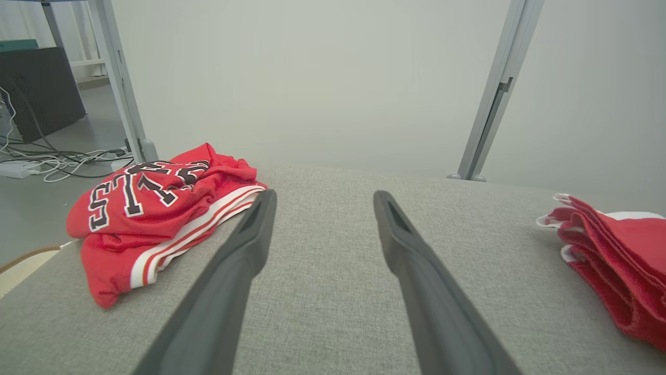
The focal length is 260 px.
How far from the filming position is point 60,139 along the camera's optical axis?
130.4 centimetres

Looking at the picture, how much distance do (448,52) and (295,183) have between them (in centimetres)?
47.5

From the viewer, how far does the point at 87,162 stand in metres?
1.10

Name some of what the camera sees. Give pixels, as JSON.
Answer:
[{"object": "garment", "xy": [619, 260]}]

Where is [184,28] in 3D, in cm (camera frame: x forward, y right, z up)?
(61.8, -37.1, 38.5)

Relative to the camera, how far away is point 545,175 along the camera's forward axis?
673 mm

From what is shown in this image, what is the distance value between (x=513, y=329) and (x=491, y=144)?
583 mm

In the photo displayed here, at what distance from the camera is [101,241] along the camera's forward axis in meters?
0.21

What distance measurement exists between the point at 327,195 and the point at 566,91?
2.098 ft

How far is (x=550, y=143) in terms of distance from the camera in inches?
24.88

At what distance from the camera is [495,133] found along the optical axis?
642 mm

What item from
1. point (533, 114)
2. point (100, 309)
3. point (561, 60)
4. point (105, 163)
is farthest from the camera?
point (105, 163)

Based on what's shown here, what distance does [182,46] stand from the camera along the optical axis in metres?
0.64

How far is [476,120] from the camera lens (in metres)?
0.63

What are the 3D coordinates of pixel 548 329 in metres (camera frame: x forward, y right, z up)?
(0.188, 0.165, -0.113)

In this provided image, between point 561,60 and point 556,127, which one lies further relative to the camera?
point 556,127

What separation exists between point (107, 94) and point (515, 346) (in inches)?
116.25

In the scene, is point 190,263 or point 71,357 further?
point 190,263
